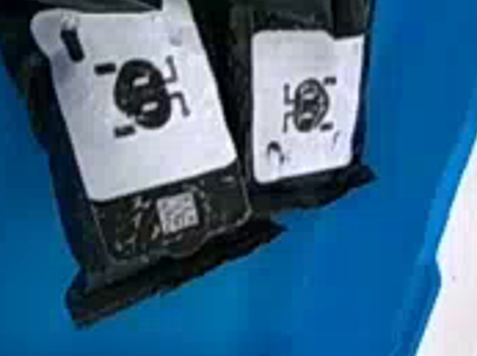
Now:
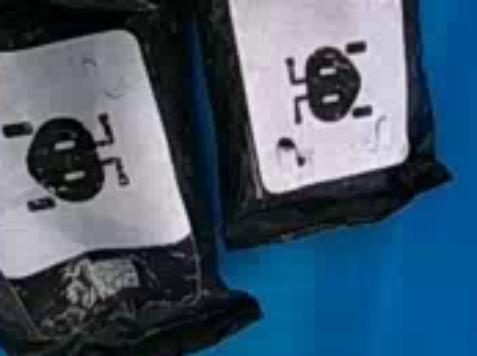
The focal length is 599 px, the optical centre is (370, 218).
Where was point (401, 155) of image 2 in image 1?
[344, 160]
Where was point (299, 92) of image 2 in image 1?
[288, 109]
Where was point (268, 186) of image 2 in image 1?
[257, 177]
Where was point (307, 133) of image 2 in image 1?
[289, 140]
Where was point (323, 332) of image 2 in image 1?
[256, 296]
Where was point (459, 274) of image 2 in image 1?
[374, 252]
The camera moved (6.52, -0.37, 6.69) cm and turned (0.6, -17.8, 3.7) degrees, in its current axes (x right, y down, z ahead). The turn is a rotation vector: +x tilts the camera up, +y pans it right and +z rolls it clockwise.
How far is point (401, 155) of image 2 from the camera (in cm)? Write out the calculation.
Match in image 1: (344, 160)
Lens distortion: small
With the camera's turn undone = (344, 160) rotated by (-0.6, 17.8, -3.7) degrees = (530, 160)
Disparity in x = 530 - 401 = 129 px
Pixels from centre = 530 - 370 = 160 px
Depth = (focal length * move right - pixels from centre * move ahead) / disparity = (599 * 6.52 - 160 * 6.69) / 129 = (3905.48 - 1070.4) / 129 = 2835.08 / 129 = 22.0 cm
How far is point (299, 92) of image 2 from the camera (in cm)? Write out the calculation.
Match in image 1: (288, 109)
Lens distortion: small
With the camera's turn undone = (288, 109) rotated by (-0.6, 17.8, -3.7) degrees = (469, 115)
Disparity in x = 469 - 299 = 170 px
Pixels from centre = 469 - 370 = 99 px
Depth = (focal length * move right - pixels from centre * move ahead) / disparity = (599 * 6.52 - 99 * 6.69) / 170 = (3905.48 - 662.31) / 170 = 3243.17 / 170 = 19.1 cm
